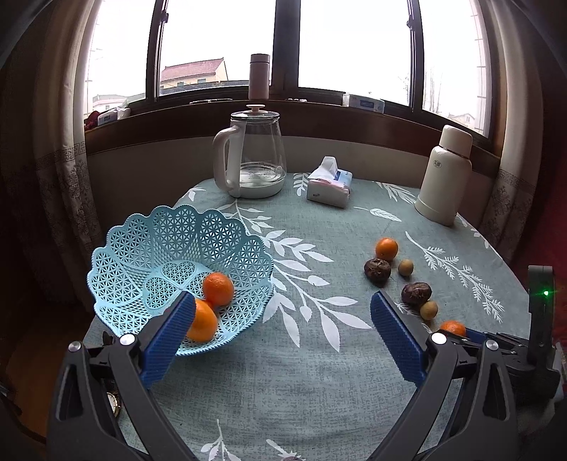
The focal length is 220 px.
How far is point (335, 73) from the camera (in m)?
0.65
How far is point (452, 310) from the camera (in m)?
0.23
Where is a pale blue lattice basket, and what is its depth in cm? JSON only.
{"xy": [158, 255], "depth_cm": 27.2}
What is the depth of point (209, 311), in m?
0.19
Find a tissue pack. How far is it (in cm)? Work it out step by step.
Location: (329, 183)
Edges: (309, 175), (350, 185)
Size in pixels = sqrt((350 - 309)^2 + (185 - 175)^2) = 42 px
True size: about 9.6 cm
Depth = focal length * true size / size in pixels = 220 * 9.6 / 42 = 50.3 cm
